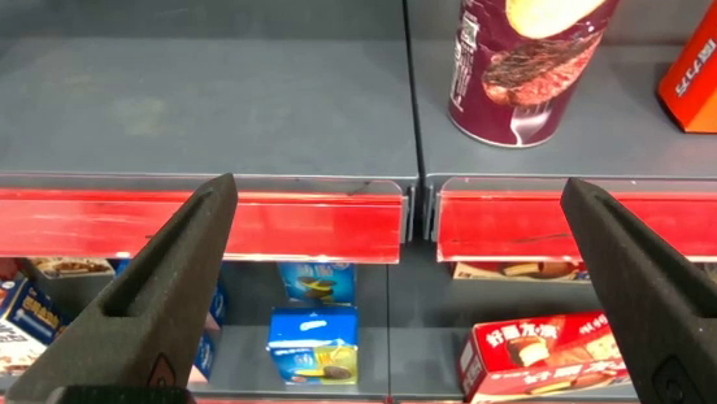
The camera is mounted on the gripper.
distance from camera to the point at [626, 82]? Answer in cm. Somewhere near 26.4cm.
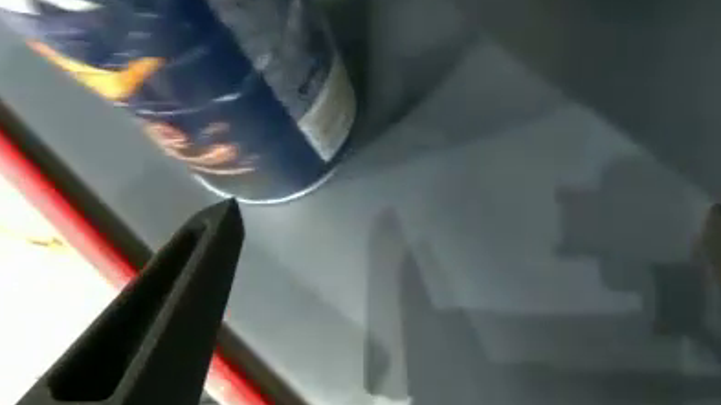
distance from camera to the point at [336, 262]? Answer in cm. Somewhere near 21.7cm.
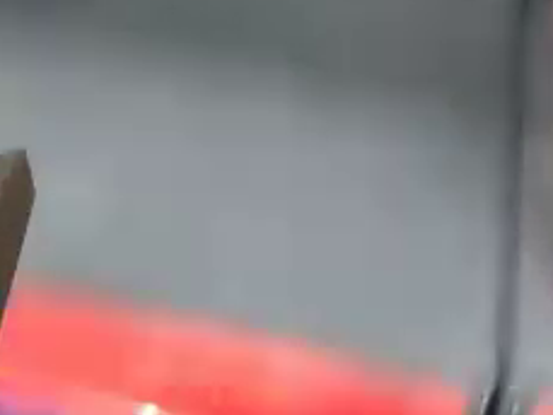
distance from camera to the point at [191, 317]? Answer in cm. Somewhere near 25.6cm.
